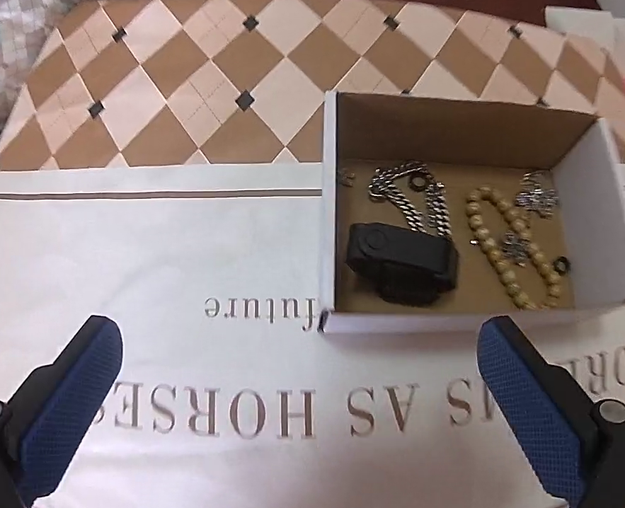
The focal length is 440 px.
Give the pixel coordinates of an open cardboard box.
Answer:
(604, 222)

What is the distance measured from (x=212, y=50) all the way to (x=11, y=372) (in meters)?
0.29

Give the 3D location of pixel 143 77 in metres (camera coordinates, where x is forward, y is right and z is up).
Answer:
(0.309, -0.137, 0.139)

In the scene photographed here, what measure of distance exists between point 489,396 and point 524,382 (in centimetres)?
17.8

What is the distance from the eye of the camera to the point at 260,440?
0.23 meters

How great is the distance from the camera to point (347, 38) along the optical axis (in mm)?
324

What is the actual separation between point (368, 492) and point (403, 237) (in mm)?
150

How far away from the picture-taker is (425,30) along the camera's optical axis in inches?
12.98

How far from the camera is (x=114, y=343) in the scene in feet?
0.34

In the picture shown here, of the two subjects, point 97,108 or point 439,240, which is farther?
point 97,108

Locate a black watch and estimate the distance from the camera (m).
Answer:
(404, 262), 0.214 m

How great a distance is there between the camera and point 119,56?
1.036 feet

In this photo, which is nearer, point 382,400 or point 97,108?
point 382,400

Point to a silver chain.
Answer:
(411, 197)

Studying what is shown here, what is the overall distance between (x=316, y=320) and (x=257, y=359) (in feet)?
0.14

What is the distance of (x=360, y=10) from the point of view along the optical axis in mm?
334

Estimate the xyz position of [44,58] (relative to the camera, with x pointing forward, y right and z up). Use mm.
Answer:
(315, -250, 173)

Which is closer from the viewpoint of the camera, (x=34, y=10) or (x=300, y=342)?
(x=300, y=342)

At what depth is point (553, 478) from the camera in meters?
0.07

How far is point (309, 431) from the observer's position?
9.38 inches
